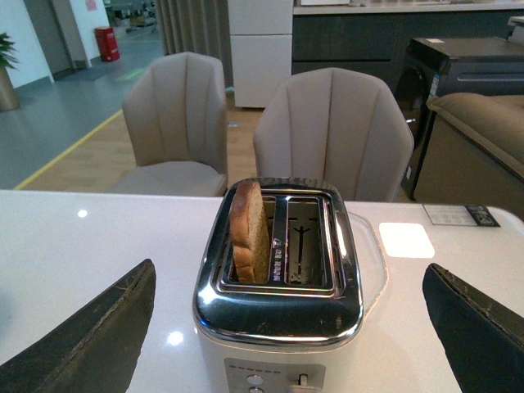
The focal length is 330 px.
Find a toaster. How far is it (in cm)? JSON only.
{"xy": [281, 335], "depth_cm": 25.9}
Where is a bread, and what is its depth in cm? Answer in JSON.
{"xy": [248, 221], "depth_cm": 32.3}
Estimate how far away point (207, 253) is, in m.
0.334
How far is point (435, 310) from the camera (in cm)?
9.4
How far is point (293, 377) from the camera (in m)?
0.280
